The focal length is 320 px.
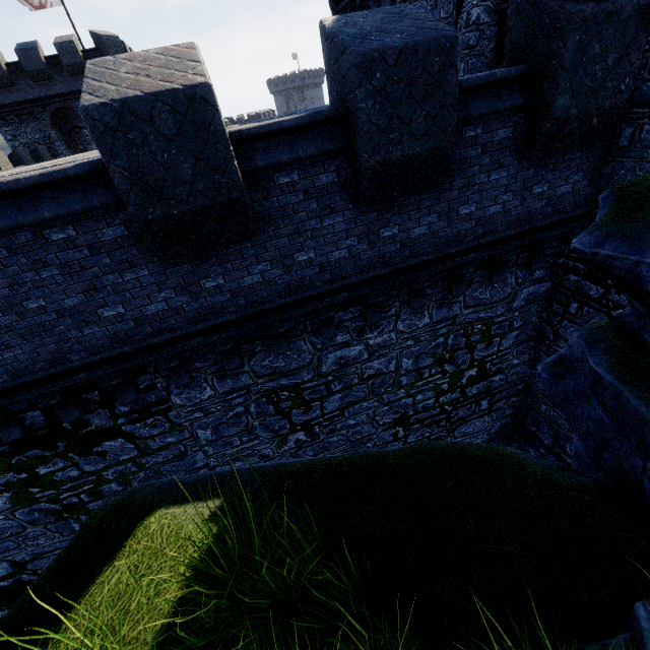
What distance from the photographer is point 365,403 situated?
8320mm

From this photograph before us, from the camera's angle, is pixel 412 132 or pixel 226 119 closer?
pixel 412 132

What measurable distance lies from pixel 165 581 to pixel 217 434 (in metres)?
5.01

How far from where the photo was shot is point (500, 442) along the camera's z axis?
11.1 m

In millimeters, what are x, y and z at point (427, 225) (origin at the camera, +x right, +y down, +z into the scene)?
(1775, -1722, 5652)

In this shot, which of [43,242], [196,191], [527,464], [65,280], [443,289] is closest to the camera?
[527,464]

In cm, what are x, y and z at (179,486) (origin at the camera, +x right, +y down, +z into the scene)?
(-158, 176, 353)

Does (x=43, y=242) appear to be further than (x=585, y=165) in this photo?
No

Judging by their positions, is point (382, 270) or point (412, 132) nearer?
point (412, 132)

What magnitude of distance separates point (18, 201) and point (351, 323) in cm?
541

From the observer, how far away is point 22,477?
6.51m

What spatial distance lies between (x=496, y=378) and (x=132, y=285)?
30.5ft

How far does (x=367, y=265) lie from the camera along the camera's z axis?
571 cm

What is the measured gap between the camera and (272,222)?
4879mm

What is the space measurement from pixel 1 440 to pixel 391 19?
9.27 metres

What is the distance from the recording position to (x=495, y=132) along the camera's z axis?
5.15 metres

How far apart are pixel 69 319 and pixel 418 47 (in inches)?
231

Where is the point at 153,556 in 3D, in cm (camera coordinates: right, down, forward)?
(-145, 196, 275)

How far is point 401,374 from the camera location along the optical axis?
815 cm

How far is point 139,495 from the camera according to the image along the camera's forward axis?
348 cm

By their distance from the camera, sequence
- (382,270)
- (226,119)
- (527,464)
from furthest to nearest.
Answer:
(226,119) → (382,270) → (527,464)

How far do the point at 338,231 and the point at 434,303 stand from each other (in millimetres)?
3173

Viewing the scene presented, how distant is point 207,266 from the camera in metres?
4.93
